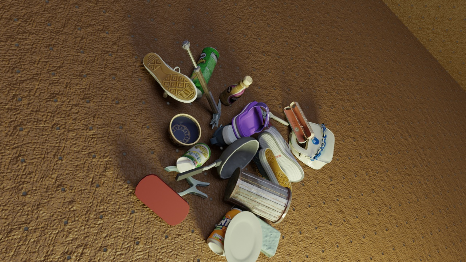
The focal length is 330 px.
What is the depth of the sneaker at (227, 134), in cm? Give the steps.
Opposite edges: (210, 143), (233, 129)
True span across the view ≈ 9.8 cm
Span in pixels = √((233 − 210)² + (143 − 129)²) = 27 px
Distance from the camera = focal length × true span / span in pixels = 330 × 9.8 / 27 = 119.8 cm
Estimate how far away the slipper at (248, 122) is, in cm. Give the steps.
Opposite edges: (231, 120), (269, 120)
True span across the view ≈ 13.9 cm
Span in pixels = 269 − 231 = 38 px
Distance from the camera = focal length × true span / span in pixels = 330 × 13.9 / 38 = 120.7 cm
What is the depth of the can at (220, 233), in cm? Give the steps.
Opposite edges: (235, 208), (217, 254)
True span across the view ≈ 16.0 cm
Span in pixels = √((235 − 217)² + (254 − 208)²) = 49 px
Distance from the camera = focal length × true span / span in pixels = 330 × 16.0 / 49 = 107.8 cm
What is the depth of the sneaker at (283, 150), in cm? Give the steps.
Opposite edges: (262, 131), (302, 179)
True span across the view ≈ 24.8 cm
Span in pixels = √((302 − 262)² + (179 − 131)²) = 62 px
Distance from the camera = focal length × true span / span in pixels = 330 × 24.8 / 62 = 132.0 cm
